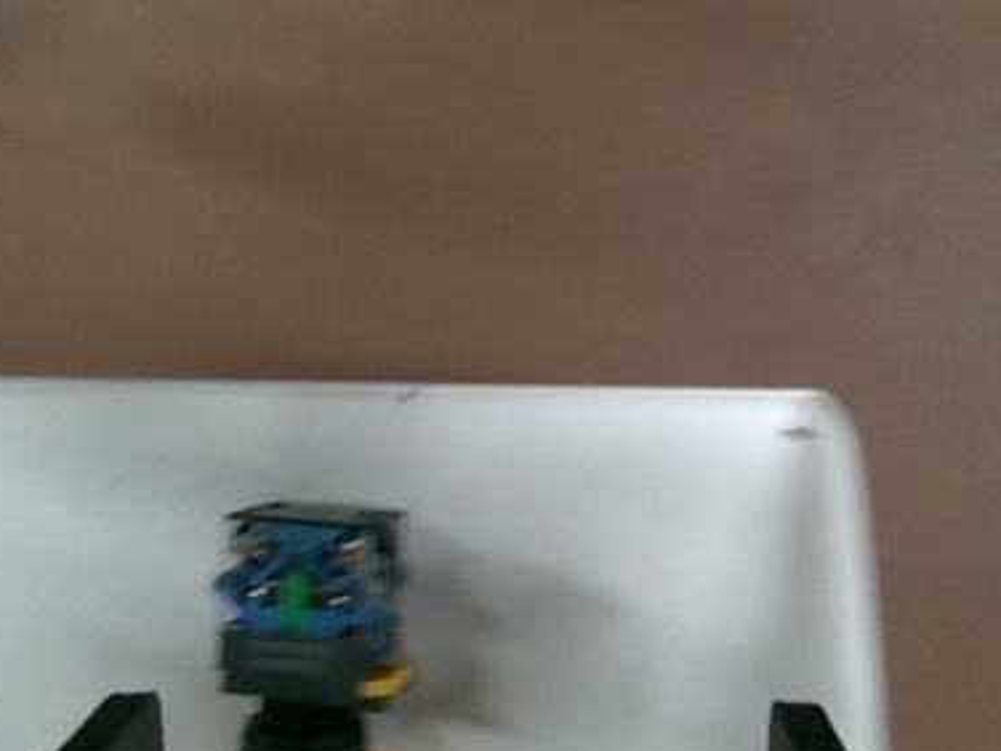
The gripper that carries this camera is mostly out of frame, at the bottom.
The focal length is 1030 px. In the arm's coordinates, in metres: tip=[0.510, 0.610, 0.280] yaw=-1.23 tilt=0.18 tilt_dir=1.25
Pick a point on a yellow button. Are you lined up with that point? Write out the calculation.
Yellow button: at (302, 696)
Where the gripper would land: (548, 581)
Offset right in the picture: about -0.053 m
Offset up in the picture: about -0.020 m
Picture right, in the arm's axes = (cos(yaw), sin(yaw)) = (cos(-1.23), sin(-1.23)) = (0.334, -0.942)
Picture up, in the arm's axes = (-sin(yaw), cos(yaw)) = (0.942, 0.334)
Move = offset right * picture right + offset up * picture up = -0.053 * (0.334, -0.942) + (-0.020) * (0.942, 0.334) = (-0.037, 0.043) m
New position = tip + move = (0.510, 0.610) + (-0.037, 0.043) = (0.473, 0.653) m
Length of the move = sqrt((-0.037)^2 + 0.043^2) = 0.057 m
Lined up (within 0.02 m)? 0.057 >= 0.02, so no
